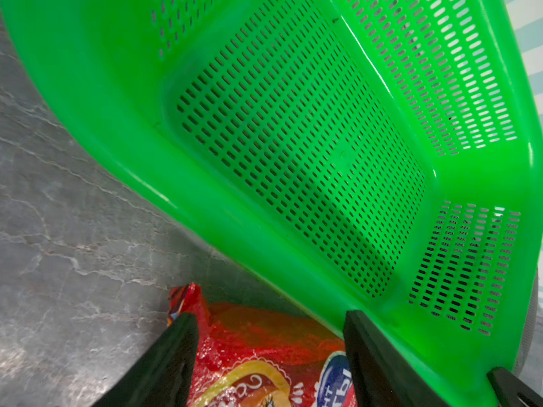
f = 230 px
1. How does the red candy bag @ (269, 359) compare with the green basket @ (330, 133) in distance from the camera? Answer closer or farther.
closer
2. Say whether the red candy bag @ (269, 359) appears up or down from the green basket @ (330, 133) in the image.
down
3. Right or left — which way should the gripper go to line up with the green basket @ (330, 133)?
right
